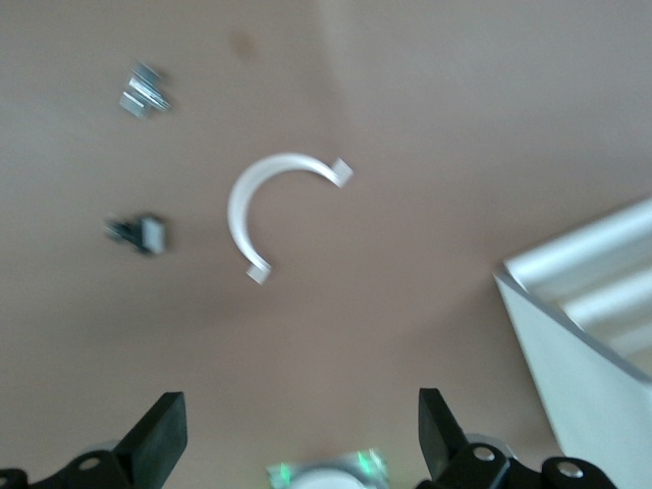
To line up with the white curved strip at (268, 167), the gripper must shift left.
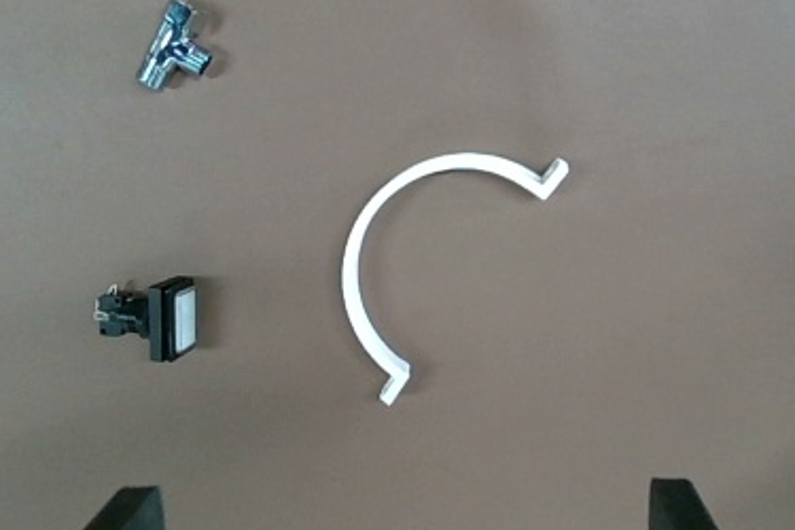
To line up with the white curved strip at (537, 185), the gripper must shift right.
